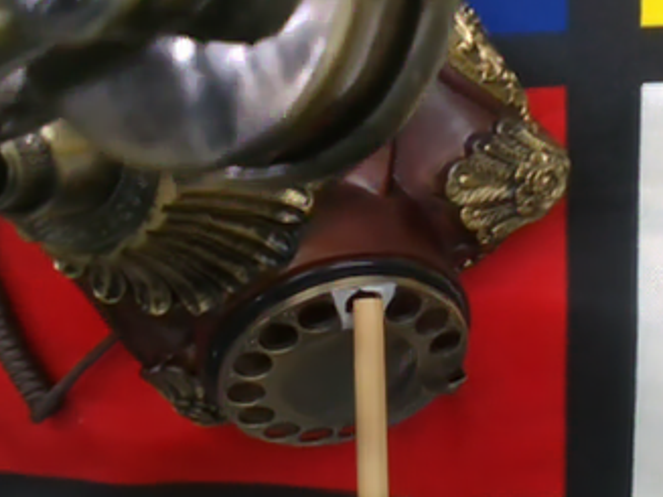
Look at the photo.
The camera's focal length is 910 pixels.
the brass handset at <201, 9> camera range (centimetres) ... 10.6
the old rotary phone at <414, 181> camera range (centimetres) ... 30.5
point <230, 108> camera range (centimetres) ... 10.9
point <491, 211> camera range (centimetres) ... 30.9
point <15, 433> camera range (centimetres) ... 43.1
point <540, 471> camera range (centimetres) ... 37.2
